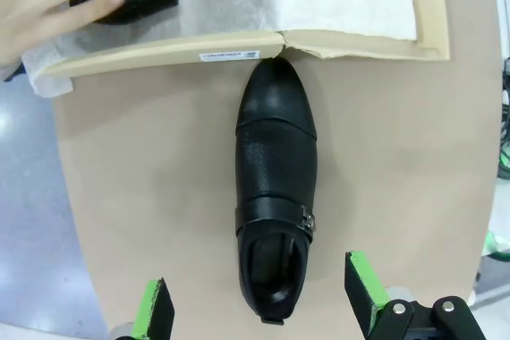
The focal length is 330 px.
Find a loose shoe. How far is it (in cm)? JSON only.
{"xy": [258, 309], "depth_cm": 32.0}
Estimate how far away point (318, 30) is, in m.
0.230
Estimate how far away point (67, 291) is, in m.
1.553
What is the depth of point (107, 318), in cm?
43.9
